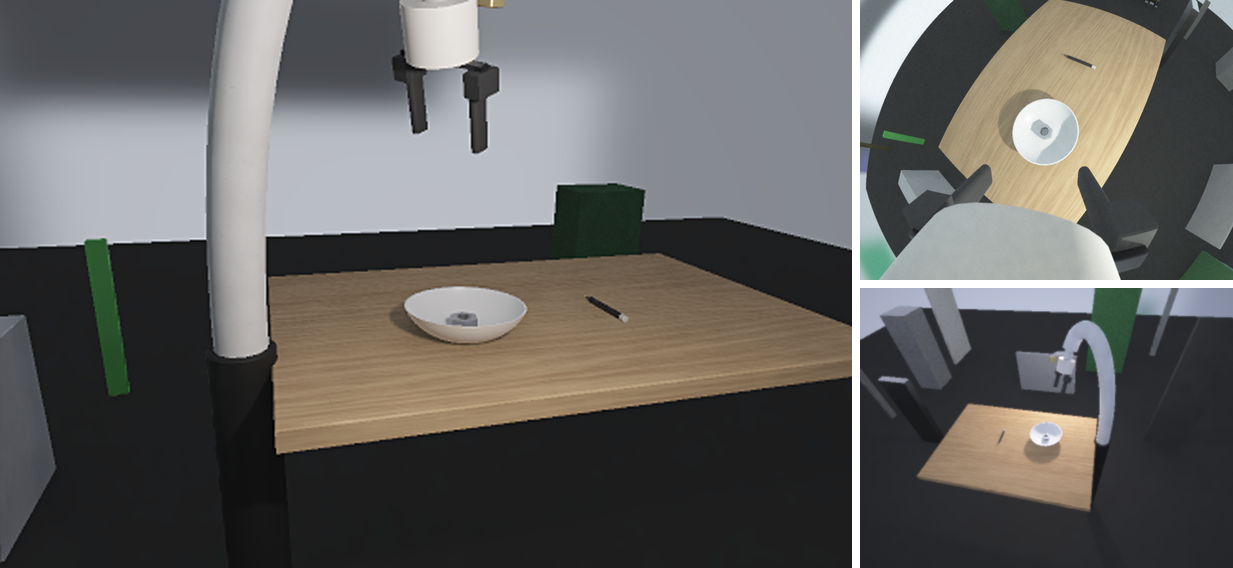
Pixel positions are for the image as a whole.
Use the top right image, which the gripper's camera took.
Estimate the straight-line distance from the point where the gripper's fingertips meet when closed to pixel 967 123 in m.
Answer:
0.47

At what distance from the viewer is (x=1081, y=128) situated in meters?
0.42

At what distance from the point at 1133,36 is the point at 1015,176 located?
26.18 inches

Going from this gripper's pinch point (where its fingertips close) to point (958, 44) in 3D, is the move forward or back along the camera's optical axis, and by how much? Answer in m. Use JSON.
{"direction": "forward", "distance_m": 1.625}

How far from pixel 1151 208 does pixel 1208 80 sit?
67.00 inches

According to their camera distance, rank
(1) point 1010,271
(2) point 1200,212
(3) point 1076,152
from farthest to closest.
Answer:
(2) point 1200,212 → (3) point 1076,152 → (1) point 1010,271

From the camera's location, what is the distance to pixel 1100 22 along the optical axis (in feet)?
1.53

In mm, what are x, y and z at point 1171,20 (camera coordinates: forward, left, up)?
(1175, -1810, 1727)

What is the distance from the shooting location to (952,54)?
1.75 metres

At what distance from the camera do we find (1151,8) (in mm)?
1259

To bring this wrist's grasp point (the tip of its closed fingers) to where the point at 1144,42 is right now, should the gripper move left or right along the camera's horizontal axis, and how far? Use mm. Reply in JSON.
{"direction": "right", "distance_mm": 394}

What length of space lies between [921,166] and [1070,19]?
7.417 feet

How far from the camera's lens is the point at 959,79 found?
1.61m

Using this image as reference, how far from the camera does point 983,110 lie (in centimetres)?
50.0

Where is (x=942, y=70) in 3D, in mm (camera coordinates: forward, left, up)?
(1740, 1546, 1045)

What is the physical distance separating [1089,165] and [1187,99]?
5.080ft

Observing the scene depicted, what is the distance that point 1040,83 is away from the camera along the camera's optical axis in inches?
18.54

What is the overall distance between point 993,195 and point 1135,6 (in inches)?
105.06

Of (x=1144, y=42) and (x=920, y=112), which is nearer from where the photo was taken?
(x=1144, y=42)

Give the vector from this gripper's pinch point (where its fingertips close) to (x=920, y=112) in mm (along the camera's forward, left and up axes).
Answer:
(1572, 1874, 442)

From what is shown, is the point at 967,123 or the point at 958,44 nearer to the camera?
the point at 967,123

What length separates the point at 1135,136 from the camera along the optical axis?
3.726ft

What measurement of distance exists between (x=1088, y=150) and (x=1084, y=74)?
24.1 centimetres

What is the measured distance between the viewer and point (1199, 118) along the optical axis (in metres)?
1.00

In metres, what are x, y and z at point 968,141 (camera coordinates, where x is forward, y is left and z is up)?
(0.494, 0.277, -0.005)

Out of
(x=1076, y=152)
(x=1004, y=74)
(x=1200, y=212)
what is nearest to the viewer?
(x=1076, y=152)
